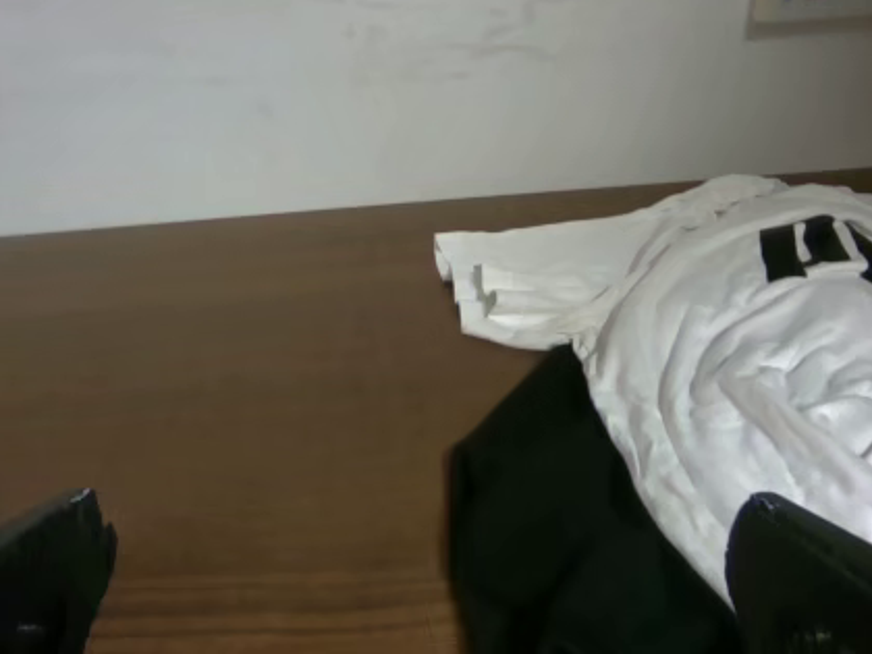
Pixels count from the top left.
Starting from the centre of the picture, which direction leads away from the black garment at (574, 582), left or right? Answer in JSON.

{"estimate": "left"}

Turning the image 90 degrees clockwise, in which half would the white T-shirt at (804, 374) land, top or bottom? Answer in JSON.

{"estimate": "bottom"}

